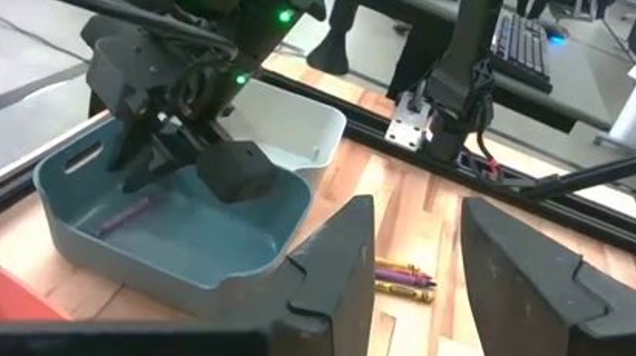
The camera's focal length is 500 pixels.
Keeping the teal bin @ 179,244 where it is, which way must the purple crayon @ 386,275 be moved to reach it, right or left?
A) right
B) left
B)

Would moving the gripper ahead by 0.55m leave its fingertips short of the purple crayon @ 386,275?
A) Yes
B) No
B)

